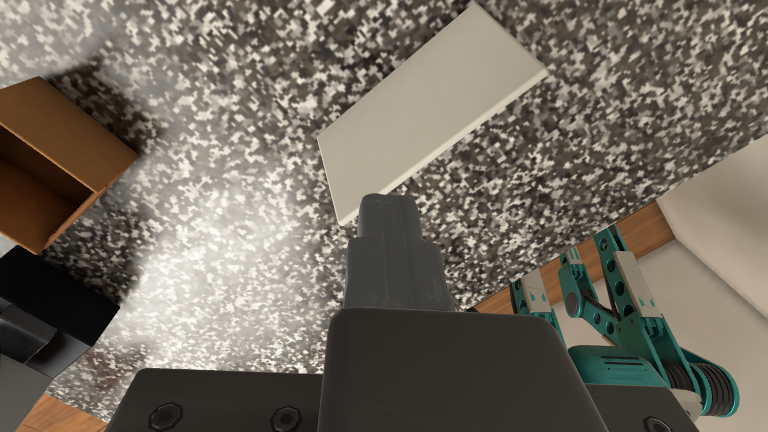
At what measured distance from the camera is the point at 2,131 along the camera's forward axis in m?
0.31

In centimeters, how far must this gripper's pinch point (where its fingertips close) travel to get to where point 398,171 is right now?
8.1

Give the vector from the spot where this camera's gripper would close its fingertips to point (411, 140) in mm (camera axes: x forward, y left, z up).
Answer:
(81, -15, 47)

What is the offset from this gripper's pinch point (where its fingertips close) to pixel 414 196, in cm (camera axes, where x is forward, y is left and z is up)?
(19.3, -2.5, 2.0)

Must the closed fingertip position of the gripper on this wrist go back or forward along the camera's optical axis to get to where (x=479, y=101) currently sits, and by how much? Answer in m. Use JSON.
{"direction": "forward", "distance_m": 0.062}

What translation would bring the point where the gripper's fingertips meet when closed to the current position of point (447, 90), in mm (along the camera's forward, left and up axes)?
(81, -36, 76)

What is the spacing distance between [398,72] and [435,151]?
0.08 metres

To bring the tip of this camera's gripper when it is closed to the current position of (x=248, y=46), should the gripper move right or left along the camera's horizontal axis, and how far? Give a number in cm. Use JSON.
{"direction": "left", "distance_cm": 9.4}

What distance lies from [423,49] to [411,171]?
0.10m

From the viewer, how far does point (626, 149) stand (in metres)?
0.34

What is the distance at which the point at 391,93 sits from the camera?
0.27 meters

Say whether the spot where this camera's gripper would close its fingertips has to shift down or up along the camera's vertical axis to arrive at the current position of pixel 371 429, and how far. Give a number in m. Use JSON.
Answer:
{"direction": "down", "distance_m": 0.017}

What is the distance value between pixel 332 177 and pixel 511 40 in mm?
132

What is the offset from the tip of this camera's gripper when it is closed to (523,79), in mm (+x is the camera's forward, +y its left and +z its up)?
(51, -70, 73)

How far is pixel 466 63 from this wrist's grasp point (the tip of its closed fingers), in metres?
0.13

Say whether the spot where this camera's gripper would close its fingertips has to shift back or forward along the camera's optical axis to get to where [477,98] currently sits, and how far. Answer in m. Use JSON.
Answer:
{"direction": "forward", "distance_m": 0.064}

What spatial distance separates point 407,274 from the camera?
0.369 feet

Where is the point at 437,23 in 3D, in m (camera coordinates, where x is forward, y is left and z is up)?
(0.282, -0.036, 0.131)

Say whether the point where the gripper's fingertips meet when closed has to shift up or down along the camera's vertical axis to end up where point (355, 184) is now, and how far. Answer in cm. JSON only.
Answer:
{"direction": "up", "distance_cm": 2.3}

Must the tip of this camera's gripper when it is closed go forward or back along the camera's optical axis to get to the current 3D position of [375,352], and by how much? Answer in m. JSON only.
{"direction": "back", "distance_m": 0.109}
